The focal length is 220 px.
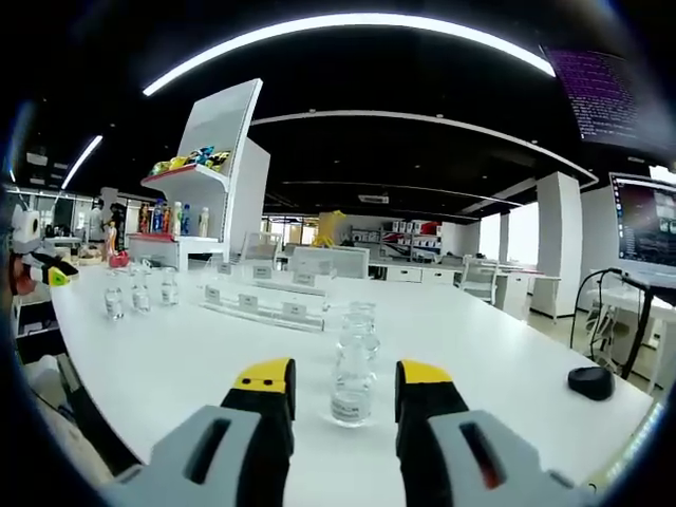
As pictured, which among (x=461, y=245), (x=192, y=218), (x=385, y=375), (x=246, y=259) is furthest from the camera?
(x=461, y=245)

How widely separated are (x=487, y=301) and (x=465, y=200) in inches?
145.81

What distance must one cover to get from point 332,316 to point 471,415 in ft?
1.641

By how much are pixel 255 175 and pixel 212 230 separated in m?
2.695

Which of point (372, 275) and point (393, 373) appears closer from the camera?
point (393, 373)

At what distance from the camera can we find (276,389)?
70 millimetres

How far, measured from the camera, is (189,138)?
4.062 ft

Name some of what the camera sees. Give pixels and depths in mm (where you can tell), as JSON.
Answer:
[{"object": "clear reagent rack", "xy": [258, 306]}, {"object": "black puck", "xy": [589, 382]}, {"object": "long white table", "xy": [201, 349], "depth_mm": 270}, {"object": "reagent bottle", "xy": [353, 369], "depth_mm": 172}]

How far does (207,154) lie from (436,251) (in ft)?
17.288

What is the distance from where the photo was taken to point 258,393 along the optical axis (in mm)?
65

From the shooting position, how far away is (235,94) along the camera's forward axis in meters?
1.160

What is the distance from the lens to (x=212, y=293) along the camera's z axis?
1.526 ft

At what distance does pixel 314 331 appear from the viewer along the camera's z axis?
1.395 ft

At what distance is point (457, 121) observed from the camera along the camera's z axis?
228.7cm

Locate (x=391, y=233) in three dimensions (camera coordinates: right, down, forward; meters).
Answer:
(1.097, -0.516, 5.440)

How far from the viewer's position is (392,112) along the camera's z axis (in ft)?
8.007

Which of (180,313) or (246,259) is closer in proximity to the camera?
(180,313)

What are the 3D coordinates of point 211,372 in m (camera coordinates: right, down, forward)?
(-0.177, 0.154, 0.220)
